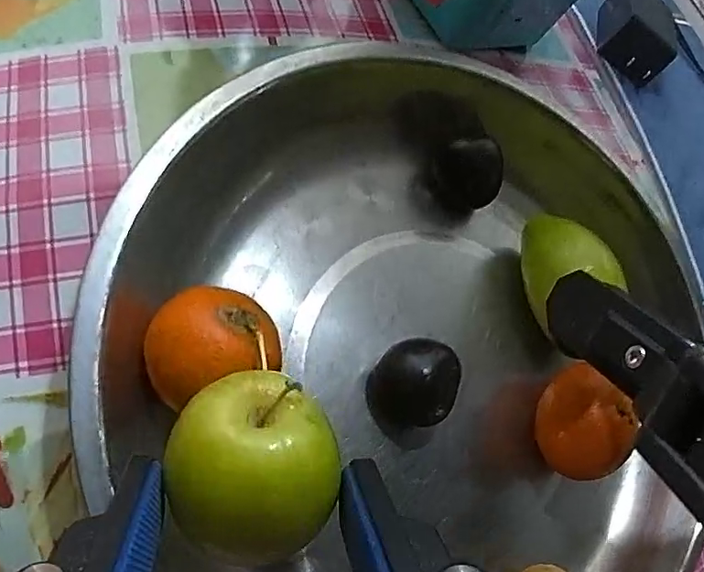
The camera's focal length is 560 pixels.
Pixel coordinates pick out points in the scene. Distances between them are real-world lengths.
The straight-line distance between the spot at pixel (161, 507) and the spot at pixel (192, 557) is 35 millimetres.
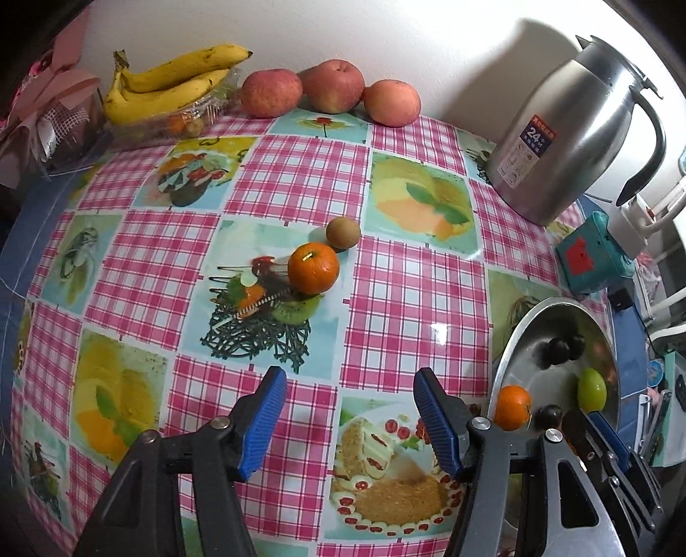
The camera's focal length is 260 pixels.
The straight-line distance between the spot at pixel (196, 225) and the spot at pixel (326, 497) is 241 millimetres.
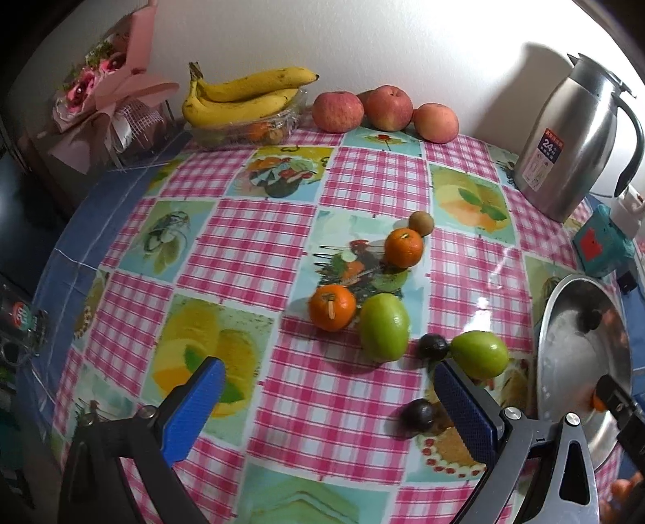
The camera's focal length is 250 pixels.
The straight-line distance between the spot at pixel (295, 84) and the spot at pixel (219, 304) is 332 millimetres.
